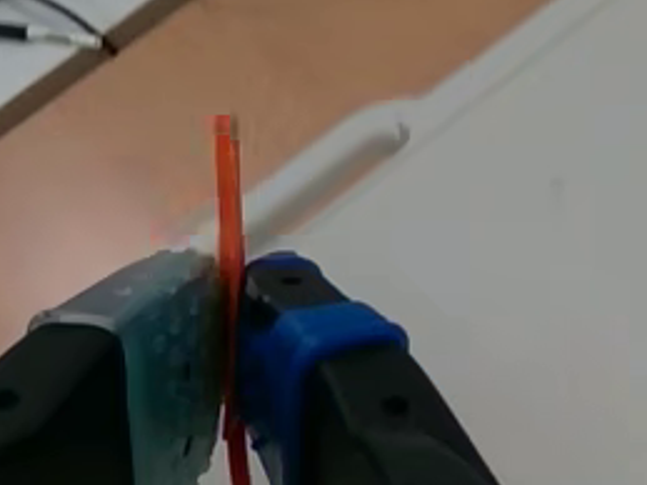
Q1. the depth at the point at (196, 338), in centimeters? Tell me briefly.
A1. Relative to the camera, the point at (196, 338) sits at a depth of 12.0 cm.

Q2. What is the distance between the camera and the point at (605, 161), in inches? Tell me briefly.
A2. Measured from the camera, the point at (605, 161) is 13.4 in away.

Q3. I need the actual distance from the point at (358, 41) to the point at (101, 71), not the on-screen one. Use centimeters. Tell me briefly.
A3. Measured in 3D, the distance from the point at (358, 41) to the point at (101, 71) is 23.6 cm.

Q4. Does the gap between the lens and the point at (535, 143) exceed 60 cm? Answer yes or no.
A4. No.

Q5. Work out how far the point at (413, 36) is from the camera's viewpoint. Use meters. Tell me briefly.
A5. The camera sees the point at (413, 36) at a depth of 0.747 m.

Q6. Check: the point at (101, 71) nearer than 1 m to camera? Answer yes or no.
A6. Yes.

